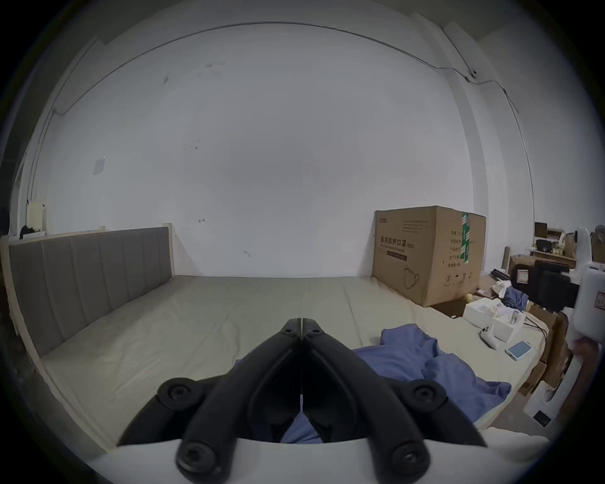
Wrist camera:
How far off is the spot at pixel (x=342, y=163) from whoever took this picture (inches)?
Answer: 47.4 inches
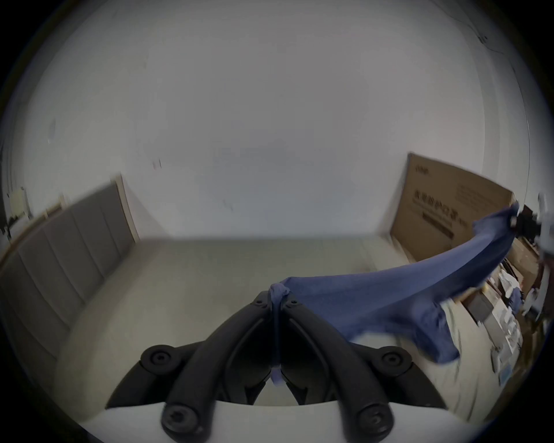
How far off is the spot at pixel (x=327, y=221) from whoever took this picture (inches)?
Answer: 31.4 inches
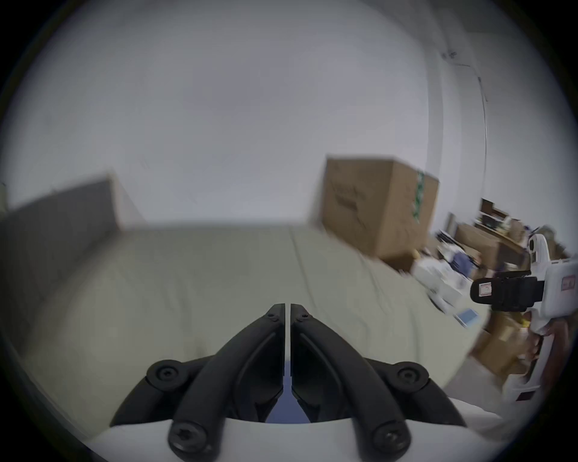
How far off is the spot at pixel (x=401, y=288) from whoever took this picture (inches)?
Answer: 22.0 inches
